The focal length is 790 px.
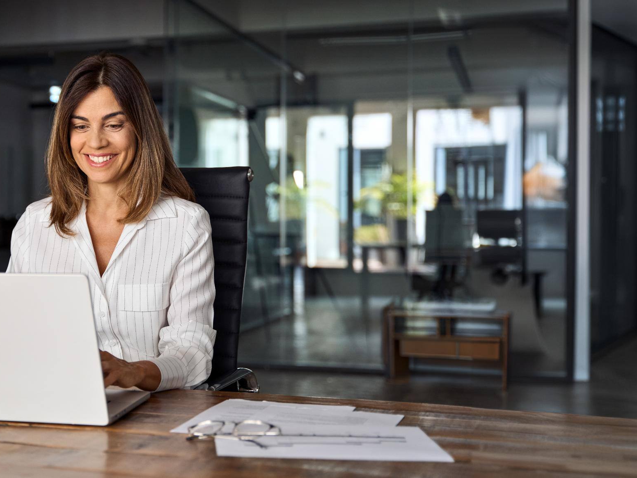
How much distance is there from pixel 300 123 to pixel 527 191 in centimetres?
149

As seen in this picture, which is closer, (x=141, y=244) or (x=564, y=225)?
(x=141, y=244)

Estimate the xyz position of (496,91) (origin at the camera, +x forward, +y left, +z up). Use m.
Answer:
(4.95, -1.09, 0.90)

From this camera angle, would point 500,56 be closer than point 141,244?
No

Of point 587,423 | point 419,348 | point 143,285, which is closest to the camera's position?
point 587,423

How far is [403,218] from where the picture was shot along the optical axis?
5075 mm

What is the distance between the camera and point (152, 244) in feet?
5.52

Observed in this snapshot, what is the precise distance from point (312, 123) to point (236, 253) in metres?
3.33

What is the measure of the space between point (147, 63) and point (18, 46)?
4.56ft

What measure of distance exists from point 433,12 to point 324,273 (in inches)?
70.5

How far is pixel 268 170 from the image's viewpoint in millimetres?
5263

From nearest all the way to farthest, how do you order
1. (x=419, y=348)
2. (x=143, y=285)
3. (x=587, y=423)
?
(x=587, y=423) → (x=143, y=285) → (x=419, y=348)

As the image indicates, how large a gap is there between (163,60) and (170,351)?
6981 millimetres

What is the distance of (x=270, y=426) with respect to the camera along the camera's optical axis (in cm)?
103

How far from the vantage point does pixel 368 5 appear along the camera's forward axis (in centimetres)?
515

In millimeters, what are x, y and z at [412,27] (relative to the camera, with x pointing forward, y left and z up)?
(5043, -587, 1330)

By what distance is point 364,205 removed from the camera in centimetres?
511

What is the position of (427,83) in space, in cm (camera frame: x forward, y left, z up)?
(501, -67, 97)

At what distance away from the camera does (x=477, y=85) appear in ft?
16.2

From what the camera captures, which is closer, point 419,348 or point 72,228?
point 72,228

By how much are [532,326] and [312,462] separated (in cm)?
435

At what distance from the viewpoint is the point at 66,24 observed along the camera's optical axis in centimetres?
680

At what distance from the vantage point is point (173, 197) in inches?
70.4
